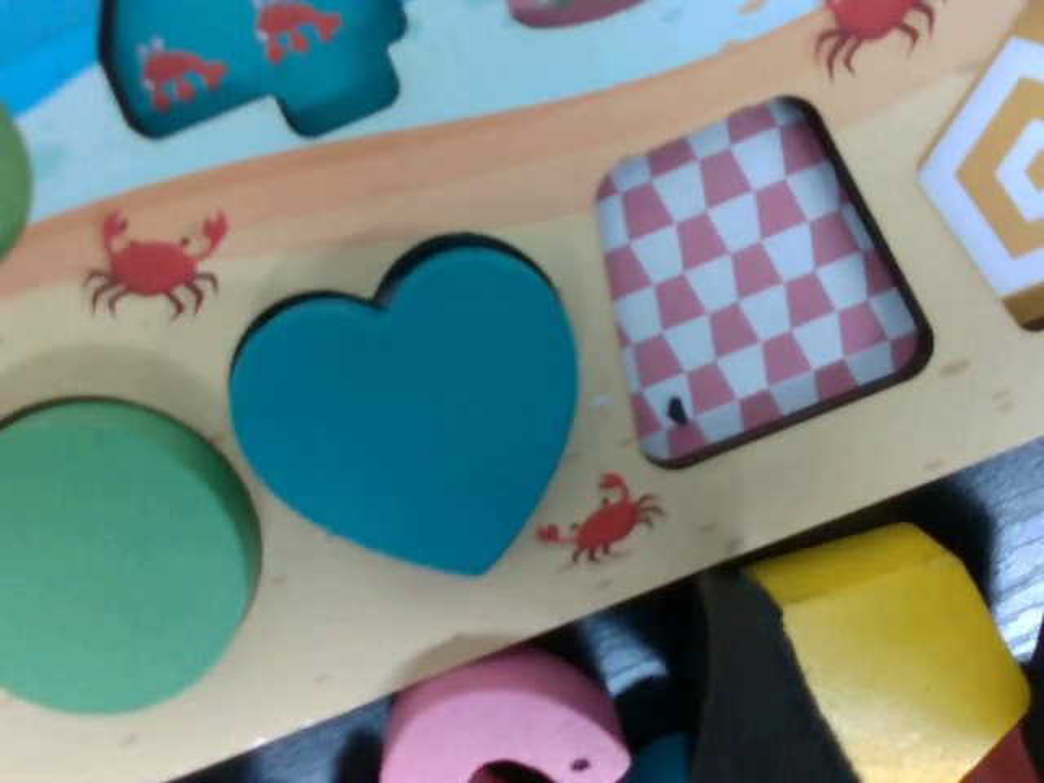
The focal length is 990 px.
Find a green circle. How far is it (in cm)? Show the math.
Location: (106, 555)
Edge pixels: (130, 405), (130, 710)
Apparent span = 710 − 405 = 305 px
True span ≈ 3.3 cm
Distance from the camera = focal length × true span / apparent span = 990 × 3.3 / 305 = 10.7 cm
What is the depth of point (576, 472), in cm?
11.2
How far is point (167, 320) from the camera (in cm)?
10.6
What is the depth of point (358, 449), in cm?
10.4
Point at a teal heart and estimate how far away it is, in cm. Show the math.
Location: (406, 408)
Edge pixels: (252, 329), (565, 444)
Apparent span = √((565 − 252)² + (444 − 329)²) = 333 px
True span ≈ 3.4 cm
Distance from the camera = focal length × true span / apparent span = 990 × 3.4 / 333 = 10.1 cm
